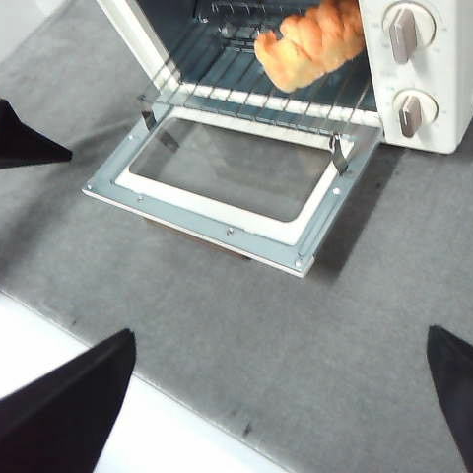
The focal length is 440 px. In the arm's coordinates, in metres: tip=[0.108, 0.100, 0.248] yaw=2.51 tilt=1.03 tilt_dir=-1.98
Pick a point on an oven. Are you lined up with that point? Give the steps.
Oven: at (243, 165)
Spot straight below the gripper: (401, 468)
Gap right in the picture ~ -0.125 m
Gap up in the picture ~ 0.309 m
Picture right, in the arm's axes = (cos(yaw), sin(yaw)) = (cos(2.51), sin(2.51)) = (-0.807, 0.590)
Picture up, in the arm's axes = (-sin(yaw), cos(yaw)) = (-0.590, -0.807)
Move = gap right * picture right + gap up * picture up = -0.125 * (-0.807, 0.590) + 0.309 * (-0.590, -0.807) = (-0.081, -0.323) m
Goal = tip + move = (0.108, 0.100) + (-0.081, -0.323) = (0.027, -0.223) m
Length of the move = sqrt((-0.081)**2 + (-0.323)**2) = 0.333 m
Lined up (within 0.02 m)? 0.333 >= 0.02, so no
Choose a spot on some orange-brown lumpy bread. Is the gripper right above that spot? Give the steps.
Orange-brown lumpy bread: at (324, 38)
Spot straight below the gripper: (401, 468)
Gap right in the picture ~ 0.001 m
Gap up in the picture ~ 0.310 m
Picture right, in the arm's axes = (cos(yaw), sin(yaw)) = (cos(2.51), sin(2.51)) = (-0.807, 0.590)
Picture up, in the arm's axes = (-sin(yaw), cos(yaw)) = (-0.590, -0.807)
Move = gap right * picture right + gap up * picture up = 0.001 * (-0.807, 0.590) + 0.310 * (-0.590, -0.807) = (-0.184, -0.250) m
Goal = tip + move = (0.108, 0.100) + (-0.184, -0.250) = (-0.076, -0.150) m
Length of the move = sqrt((-0.184)**2 + (-0.250)**2) = 0.310 m
Lined up (within 0.02 m)? 0.310 >= 0.02, so no
